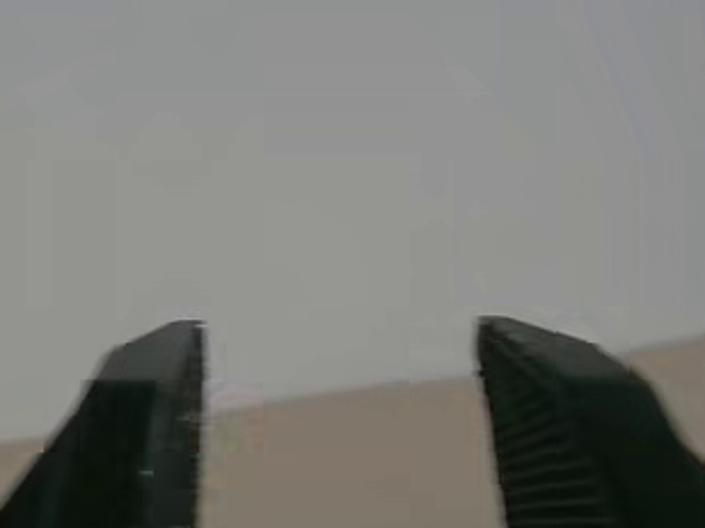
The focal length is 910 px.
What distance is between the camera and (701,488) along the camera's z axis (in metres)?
0.07

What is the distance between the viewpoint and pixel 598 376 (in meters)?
0.08

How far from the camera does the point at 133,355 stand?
0.277ft

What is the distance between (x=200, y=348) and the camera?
0.10 m

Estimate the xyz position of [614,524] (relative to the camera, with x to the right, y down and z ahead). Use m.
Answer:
(0.019, 0.019, 0.068)

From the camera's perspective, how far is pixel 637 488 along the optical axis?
2.73 inches

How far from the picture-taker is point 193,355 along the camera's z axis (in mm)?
92

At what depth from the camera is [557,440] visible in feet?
0.25

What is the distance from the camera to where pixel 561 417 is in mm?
77

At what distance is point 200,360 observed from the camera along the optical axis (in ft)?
0.33
